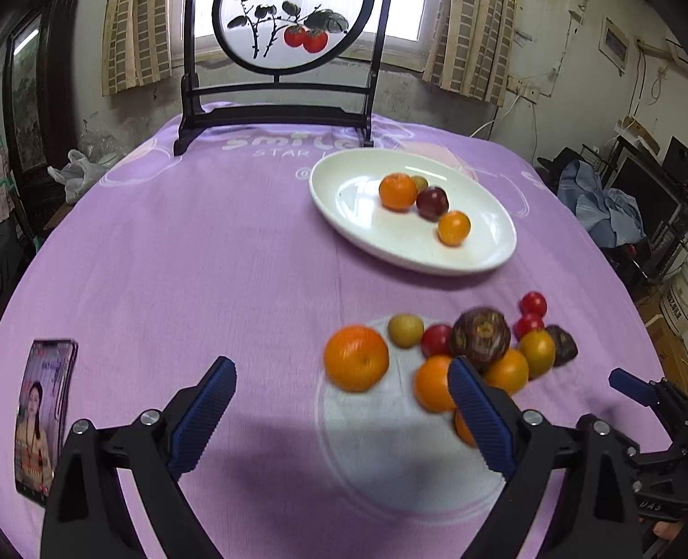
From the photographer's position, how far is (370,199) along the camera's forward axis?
33.0cm

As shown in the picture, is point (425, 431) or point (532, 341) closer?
point (425, 431)

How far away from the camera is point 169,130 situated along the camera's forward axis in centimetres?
45.3

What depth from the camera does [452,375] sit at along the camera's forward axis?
0.108 metres

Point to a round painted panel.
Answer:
[285,17]

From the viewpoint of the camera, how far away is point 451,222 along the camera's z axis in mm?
279

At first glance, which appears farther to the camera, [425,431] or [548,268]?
[548,268]

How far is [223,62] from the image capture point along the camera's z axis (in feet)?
2.508

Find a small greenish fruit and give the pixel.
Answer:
(420, 182)

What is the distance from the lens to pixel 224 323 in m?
0.200

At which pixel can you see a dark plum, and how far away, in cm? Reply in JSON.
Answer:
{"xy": [432, 203], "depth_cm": 29.9}

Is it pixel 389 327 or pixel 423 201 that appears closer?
pixel 389 327

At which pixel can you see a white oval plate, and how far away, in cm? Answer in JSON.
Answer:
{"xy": [354, 204], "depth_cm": 31.8}

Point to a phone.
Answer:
(42, 416)

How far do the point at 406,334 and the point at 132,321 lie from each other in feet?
0.732

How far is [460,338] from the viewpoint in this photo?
165mm

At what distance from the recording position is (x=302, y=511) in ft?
0.393

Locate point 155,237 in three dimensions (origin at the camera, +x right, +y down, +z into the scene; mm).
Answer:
(-204, -47, 249)

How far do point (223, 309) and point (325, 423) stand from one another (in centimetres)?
11.8

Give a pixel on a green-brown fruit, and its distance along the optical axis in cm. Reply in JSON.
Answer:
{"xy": [405, 330], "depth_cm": 19.5}

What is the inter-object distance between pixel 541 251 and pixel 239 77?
1137 mm

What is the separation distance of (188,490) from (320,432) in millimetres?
98

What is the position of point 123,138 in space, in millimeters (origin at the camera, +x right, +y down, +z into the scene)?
(-1031, -673, 875)
